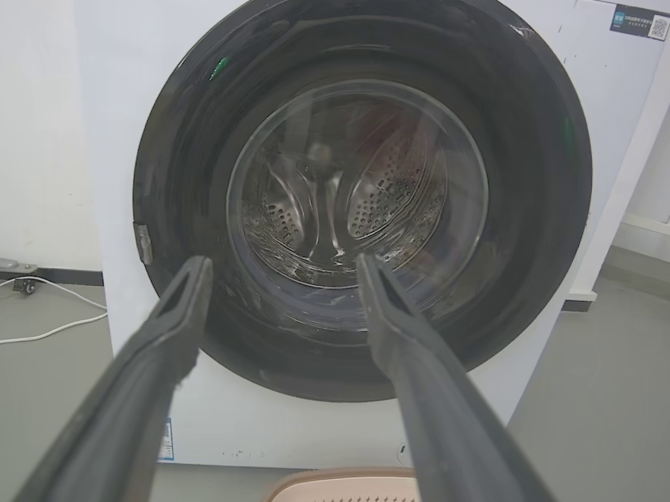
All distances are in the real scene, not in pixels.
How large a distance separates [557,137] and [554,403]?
75.1 centimetres

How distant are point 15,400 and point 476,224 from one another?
35.45 inches

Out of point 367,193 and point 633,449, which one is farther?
point 633,449

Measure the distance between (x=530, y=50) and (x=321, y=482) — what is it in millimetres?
546

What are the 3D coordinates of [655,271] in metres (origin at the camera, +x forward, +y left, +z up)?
(1.628, -1.304, -0.084)

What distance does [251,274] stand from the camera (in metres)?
0.482

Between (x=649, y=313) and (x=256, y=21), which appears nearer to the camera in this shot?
(x=256, y=21)

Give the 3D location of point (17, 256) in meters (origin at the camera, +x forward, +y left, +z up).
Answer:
(1.008, 0.950, -0.018)

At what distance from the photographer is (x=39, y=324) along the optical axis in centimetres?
88.6

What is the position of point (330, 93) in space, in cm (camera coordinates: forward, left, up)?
(38.3, 0.5, 16.3)

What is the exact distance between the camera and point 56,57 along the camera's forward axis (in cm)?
80.9

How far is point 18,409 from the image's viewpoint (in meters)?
0.659

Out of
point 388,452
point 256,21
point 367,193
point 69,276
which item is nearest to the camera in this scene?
point 256,21

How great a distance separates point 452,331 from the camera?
0.486 m

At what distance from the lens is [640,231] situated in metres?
1.694

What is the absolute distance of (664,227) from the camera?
162.8cm

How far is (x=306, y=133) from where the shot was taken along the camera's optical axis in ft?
1.376

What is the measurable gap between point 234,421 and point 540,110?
1.843ft

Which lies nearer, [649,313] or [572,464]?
[572,464]

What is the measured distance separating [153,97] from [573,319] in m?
1.346

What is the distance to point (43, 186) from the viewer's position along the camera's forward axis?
3.064 ft

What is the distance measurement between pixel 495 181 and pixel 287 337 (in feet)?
0.996

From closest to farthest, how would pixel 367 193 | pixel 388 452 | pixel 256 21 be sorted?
1. pixel 256 21
2. pixel 367 193
3. pixel 388 452
